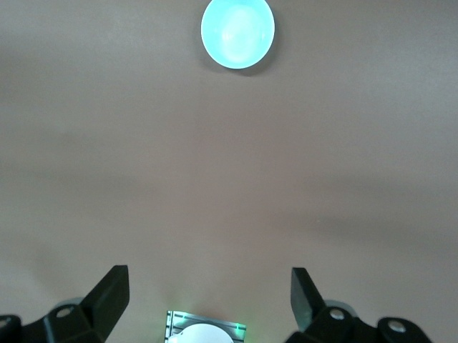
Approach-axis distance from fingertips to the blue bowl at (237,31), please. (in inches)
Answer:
Along where the gripper points, the separation between its tips and the blue bowl at (237,31) is 13.9 inches.
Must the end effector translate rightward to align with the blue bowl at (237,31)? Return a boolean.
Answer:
True
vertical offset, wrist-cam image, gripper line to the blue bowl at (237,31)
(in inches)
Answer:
The TCP, moving up or down in the tool frame to center on the blue bowl at (237,31), needs to go 10.6 inches up.
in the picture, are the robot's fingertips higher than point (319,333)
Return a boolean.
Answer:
True.
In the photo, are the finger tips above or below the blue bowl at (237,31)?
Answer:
In the photo, the finger tips are below the blue bowl at (237,31).
